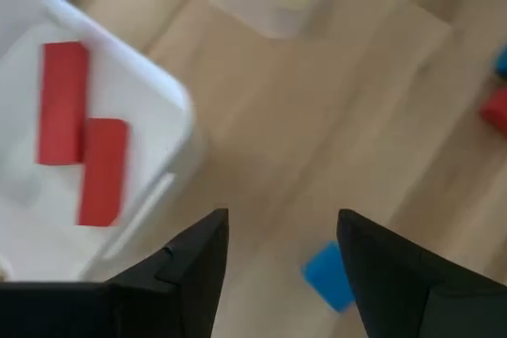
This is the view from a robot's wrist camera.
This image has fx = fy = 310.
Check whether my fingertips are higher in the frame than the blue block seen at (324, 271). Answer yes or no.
Yes.

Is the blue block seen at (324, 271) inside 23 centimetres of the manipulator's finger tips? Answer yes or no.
yes

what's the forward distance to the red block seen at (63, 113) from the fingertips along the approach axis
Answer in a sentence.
The remaining forward travel before the fingers are even with the red block seen at (63, 113) is 4.8 inches.

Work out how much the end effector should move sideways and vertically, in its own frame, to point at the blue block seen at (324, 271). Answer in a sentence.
To line the gripper up with the blue block seen at (324, 271) in its own frame, it should move 1.2 inches to the right and 2.6 inches down.

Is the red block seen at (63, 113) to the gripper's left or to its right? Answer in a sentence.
To reach the red block seen at (63, 113), the hand has to go left.

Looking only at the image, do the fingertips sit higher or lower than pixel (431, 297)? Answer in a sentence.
The fingertips are higher in the image.

